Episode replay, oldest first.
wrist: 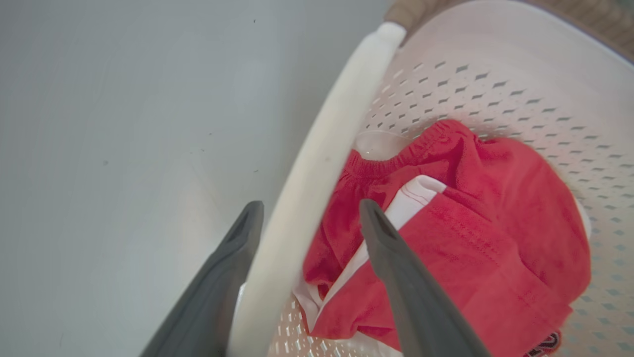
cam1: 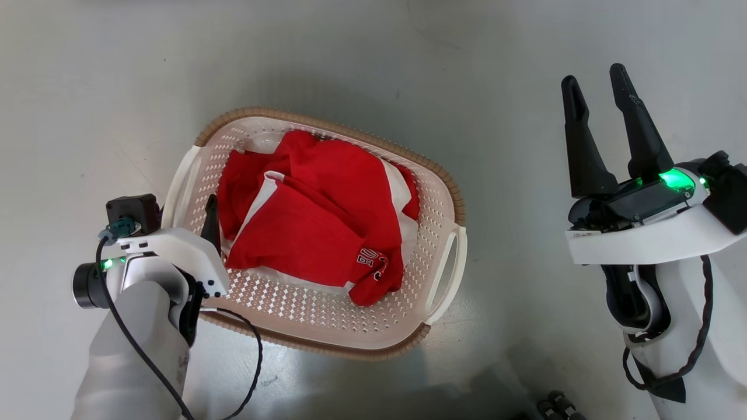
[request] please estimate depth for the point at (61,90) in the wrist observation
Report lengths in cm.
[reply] 19.7 cm
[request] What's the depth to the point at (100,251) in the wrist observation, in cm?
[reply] 19.1 cm
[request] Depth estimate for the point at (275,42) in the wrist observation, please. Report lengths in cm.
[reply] 21.7 cm
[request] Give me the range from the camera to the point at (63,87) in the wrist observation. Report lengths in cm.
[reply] 19.7 cm
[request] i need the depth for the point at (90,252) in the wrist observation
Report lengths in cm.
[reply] 19.0 cm
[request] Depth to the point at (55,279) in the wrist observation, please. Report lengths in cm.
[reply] 18.6 cm
